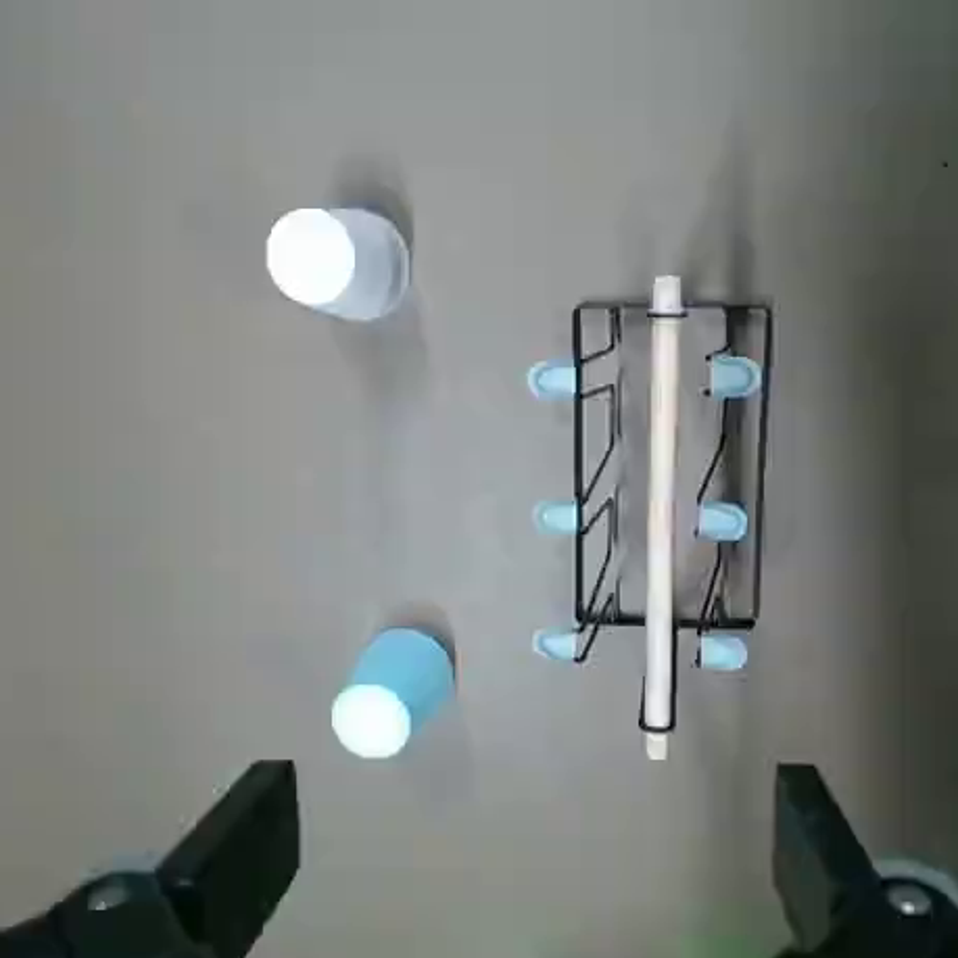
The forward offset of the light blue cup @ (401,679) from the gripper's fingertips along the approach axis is 15.4in.
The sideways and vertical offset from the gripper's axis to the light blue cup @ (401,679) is 4.9in to the left and 4.6in down.
